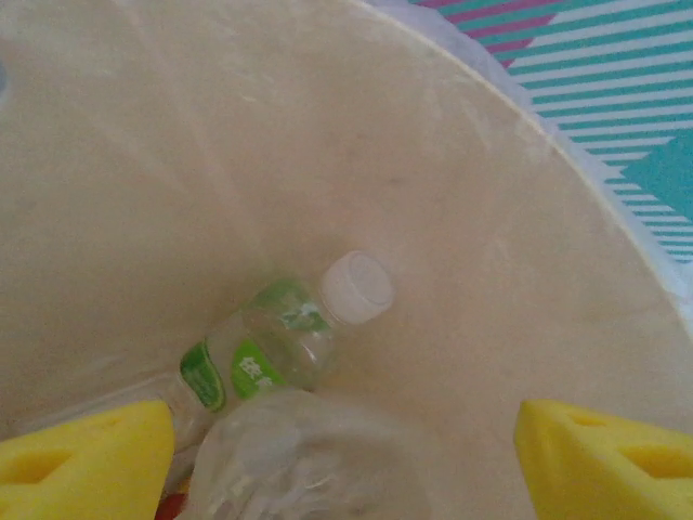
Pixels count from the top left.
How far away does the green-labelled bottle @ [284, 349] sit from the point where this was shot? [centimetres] 20.9 cm
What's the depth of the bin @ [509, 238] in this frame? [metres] 0.148 m
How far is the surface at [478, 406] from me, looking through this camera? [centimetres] 17.8 cm
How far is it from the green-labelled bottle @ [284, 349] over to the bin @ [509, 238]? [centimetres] 11.7 cm
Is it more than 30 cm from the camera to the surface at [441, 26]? No
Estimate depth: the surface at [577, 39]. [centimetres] 18.7 cm
